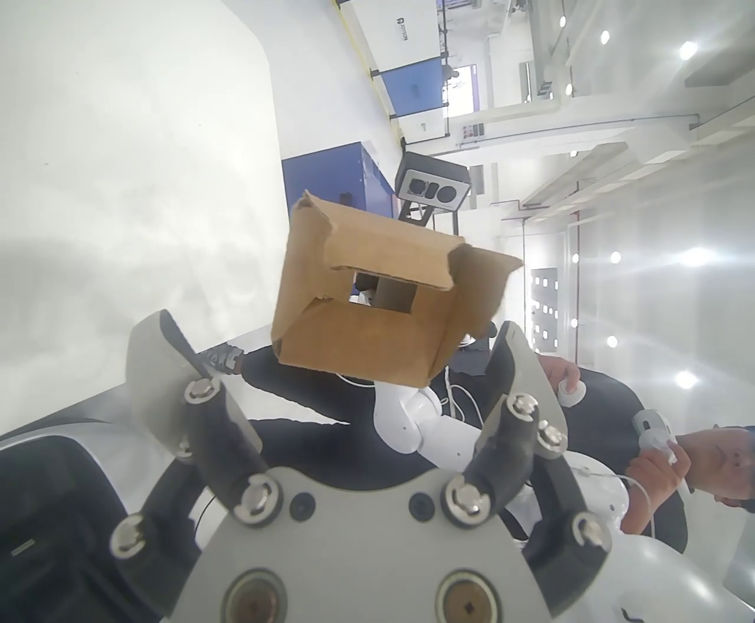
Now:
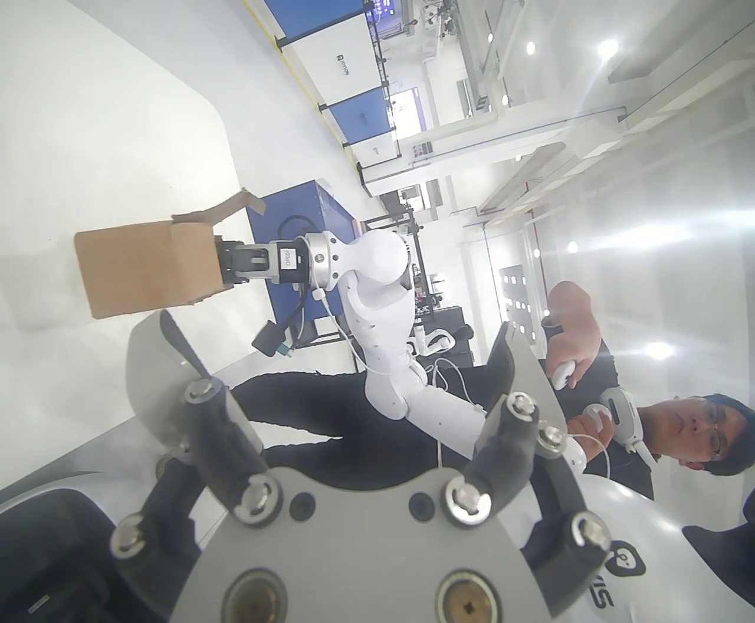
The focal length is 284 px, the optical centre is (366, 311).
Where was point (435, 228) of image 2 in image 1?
[472, 217]
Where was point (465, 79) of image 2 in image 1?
[530, 62]
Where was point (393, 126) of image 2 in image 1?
[445, 102]
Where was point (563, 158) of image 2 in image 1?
[622, 161]
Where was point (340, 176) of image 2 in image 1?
[382, 149]
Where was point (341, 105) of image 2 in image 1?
[394, 73]
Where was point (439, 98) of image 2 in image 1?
[498, 78]
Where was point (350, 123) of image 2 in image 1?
[400, 93]
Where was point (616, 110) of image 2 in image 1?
[688, 117]
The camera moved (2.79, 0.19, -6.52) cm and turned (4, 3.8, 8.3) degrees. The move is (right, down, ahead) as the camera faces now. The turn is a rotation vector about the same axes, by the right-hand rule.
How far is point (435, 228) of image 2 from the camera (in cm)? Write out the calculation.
Match in image 1: (472, 217)
Lens distortion: small
Without the rotation = (472, 217) rotated by (-4, -3.8, -8.3) degrees = (437, 228)
Shift in x = 437 - 435 = 2 px, too small to triangulate
Estimated depth ≈ 734.3 cm
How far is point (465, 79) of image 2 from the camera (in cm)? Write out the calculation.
Match in image 1: (530, 62)
Lens distortion: too large to triangulate
Estimated depth ≈ 558.1 cm
